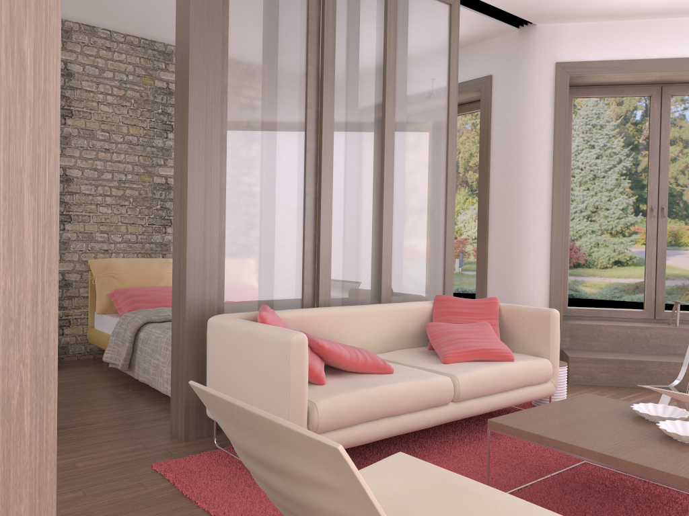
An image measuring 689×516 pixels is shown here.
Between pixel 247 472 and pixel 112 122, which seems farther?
pixel 112 122

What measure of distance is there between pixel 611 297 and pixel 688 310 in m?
0.69

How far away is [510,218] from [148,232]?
3.66m

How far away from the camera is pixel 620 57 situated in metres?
5.40

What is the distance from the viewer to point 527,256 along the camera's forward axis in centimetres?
560

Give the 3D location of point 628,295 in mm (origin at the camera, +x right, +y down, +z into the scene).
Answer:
(2743, 360, 5757)

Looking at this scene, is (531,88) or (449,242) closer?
(449,242)

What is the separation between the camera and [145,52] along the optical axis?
6.11 meters

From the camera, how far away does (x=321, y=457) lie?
49.0 inches

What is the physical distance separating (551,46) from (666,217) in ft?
6.39

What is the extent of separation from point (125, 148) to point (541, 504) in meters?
5.06

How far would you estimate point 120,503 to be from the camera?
103 inches

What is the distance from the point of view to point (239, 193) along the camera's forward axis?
3762 millimetres

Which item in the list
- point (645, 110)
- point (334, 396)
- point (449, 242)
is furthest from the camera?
point (645, 110)

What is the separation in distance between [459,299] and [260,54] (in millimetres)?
2196

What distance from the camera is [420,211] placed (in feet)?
15.3

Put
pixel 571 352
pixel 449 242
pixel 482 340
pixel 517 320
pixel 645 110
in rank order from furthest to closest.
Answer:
pixel 645 110 > pixel 571 352 > pixel 449 242 > pixel 517 320 > pixel 482 340

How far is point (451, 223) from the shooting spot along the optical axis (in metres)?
4.88

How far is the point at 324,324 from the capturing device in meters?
3.78

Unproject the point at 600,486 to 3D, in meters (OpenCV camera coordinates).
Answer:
(1.24, 1.10, 2.89)

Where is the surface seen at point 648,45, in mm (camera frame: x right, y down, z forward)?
(2724, -1910, 5351)

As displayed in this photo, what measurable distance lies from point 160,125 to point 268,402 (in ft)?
14.0
